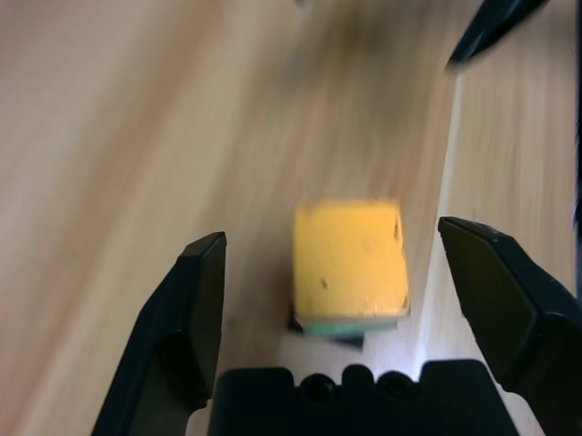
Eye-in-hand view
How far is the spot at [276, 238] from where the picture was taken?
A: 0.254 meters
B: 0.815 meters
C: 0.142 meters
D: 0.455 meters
A: 0.254 meters

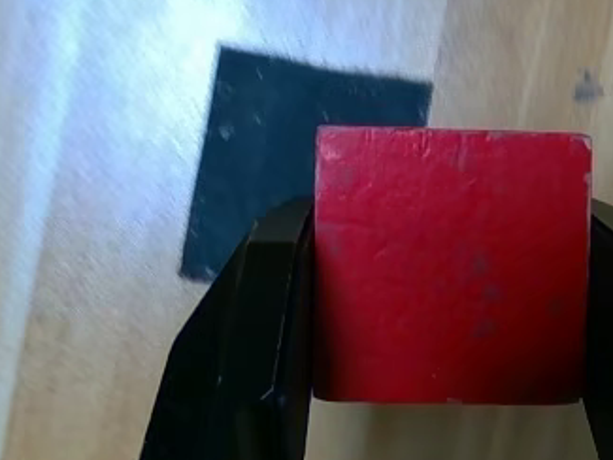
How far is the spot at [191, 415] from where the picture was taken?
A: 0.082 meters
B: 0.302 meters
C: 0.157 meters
A: 0.082 meters

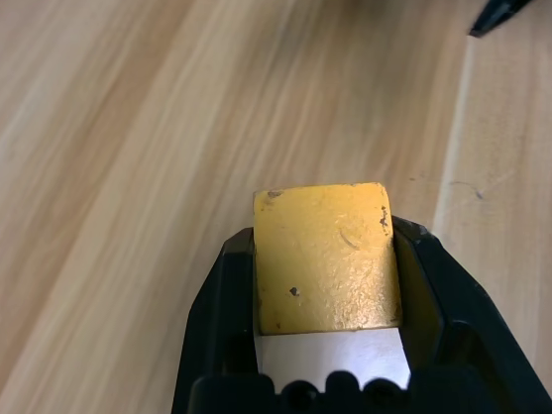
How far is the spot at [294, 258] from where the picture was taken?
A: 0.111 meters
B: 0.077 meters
A: 0.111 meters

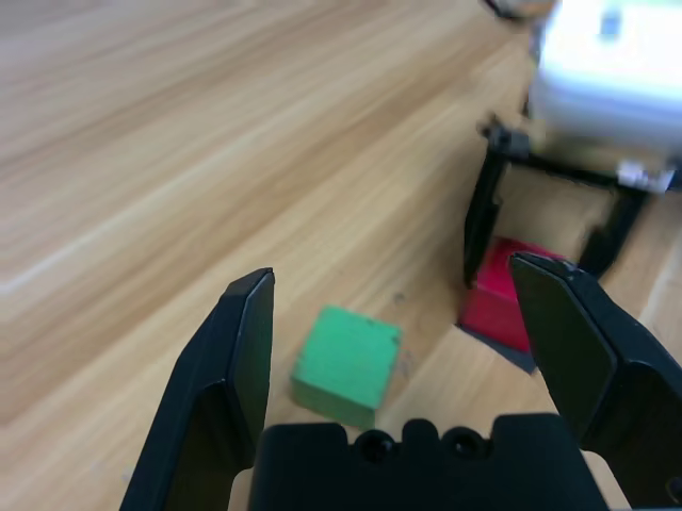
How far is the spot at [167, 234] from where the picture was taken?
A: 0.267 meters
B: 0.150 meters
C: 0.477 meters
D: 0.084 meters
A: 0.267 meters

